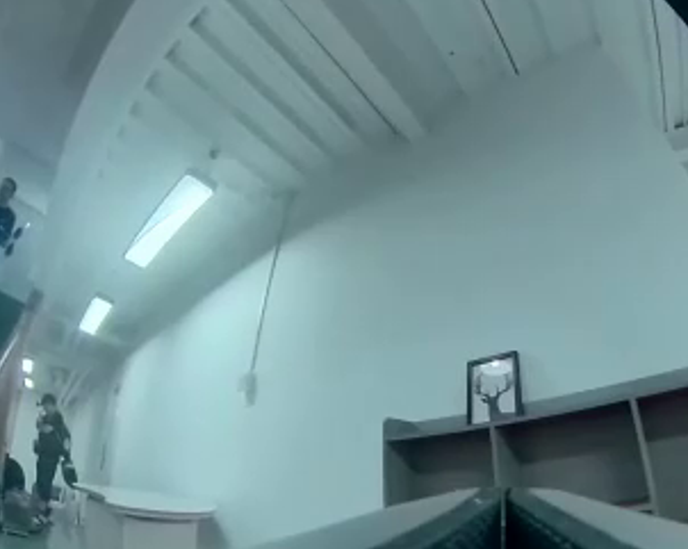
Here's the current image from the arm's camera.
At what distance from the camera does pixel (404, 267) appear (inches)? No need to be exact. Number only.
51
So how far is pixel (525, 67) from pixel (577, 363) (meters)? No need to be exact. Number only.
1.50
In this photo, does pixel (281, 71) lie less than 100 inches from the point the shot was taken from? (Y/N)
Y.
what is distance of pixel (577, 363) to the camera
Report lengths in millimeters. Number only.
670
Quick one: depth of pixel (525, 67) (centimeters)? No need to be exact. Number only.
142
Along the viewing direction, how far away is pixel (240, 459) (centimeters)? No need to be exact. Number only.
156
